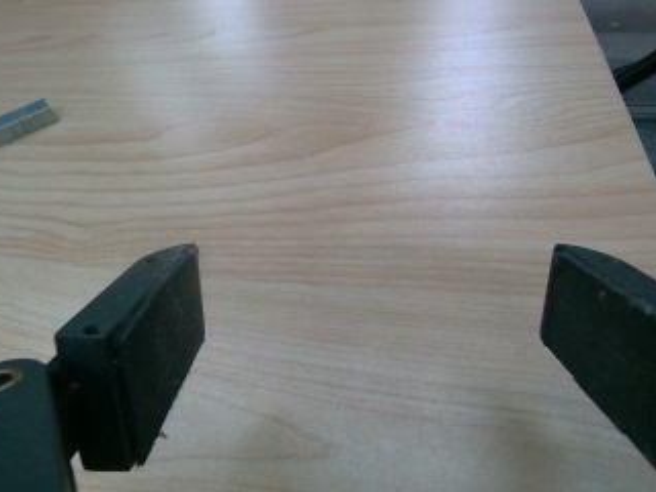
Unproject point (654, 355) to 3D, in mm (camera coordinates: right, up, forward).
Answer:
(50, -17, 66)

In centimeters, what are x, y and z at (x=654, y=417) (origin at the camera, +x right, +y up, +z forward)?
(5.0, -2.6, 6.7)

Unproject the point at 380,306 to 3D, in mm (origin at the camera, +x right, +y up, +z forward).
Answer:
(16, -18, 136)

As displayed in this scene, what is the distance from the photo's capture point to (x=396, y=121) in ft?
0.643

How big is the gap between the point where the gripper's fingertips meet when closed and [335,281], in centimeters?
3.3

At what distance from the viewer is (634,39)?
1.487 m

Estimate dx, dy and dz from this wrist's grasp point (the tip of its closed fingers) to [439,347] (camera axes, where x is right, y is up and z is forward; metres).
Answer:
(0.020, -0.022, 0.013)

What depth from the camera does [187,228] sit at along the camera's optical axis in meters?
0.167

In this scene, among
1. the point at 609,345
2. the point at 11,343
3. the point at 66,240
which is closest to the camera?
the point at 609,345

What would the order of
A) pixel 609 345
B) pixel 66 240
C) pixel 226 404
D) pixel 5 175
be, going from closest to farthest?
pixel 609 345 < pixel 226 404 < pixel 66 240 < pixel 5 175

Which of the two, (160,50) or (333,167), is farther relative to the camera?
(160,50)

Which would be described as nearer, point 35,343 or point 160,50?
point 35,343

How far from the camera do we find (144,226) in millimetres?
171

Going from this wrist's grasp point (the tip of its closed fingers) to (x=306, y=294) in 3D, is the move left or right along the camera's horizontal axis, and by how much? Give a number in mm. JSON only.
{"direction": "left", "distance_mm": 18}

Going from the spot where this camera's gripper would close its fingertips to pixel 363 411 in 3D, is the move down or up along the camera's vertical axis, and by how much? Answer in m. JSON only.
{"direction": "down", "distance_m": 0.037}

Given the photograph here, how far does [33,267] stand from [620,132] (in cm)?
23.1

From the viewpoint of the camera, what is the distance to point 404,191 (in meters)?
0.167

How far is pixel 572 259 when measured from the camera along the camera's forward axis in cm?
8.5

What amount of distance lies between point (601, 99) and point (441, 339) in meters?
0.141

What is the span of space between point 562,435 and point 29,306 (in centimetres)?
16.6

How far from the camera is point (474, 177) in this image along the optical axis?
6.60 inches

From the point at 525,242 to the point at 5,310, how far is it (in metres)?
0.176

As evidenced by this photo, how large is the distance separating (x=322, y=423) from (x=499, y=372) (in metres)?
0.049

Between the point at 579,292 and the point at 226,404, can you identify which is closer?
the point at 579,292

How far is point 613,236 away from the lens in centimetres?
14.3

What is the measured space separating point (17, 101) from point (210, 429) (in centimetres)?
23.0

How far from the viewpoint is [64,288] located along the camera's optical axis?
155mm
